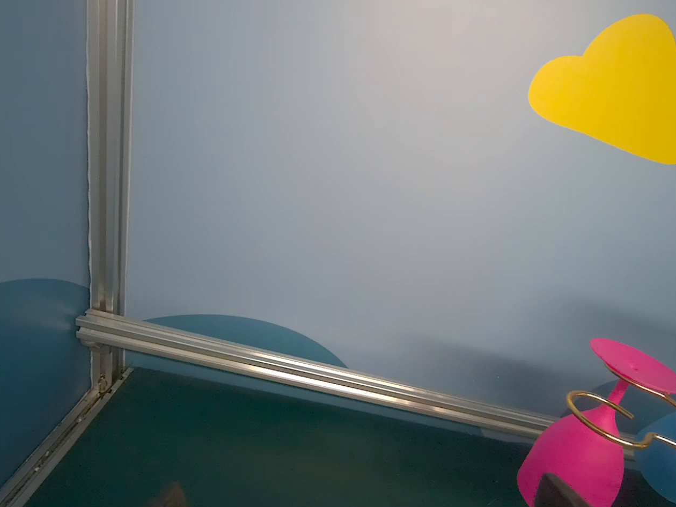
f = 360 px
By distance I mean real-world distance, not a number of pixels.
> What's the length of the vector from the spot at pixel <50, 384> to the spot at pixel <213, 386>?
Roughly 19.5 cm in a straight line.
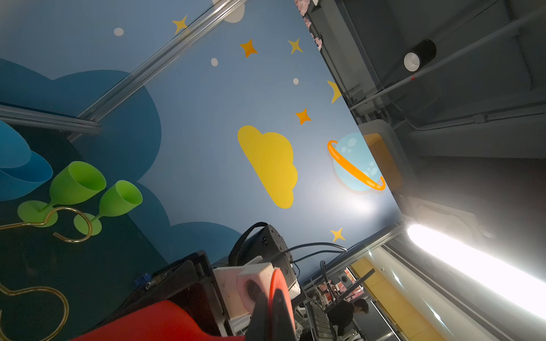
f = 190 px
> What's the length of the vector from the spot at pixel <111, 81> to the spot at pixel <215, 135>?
Roughly 37.2 cm in a straight line.
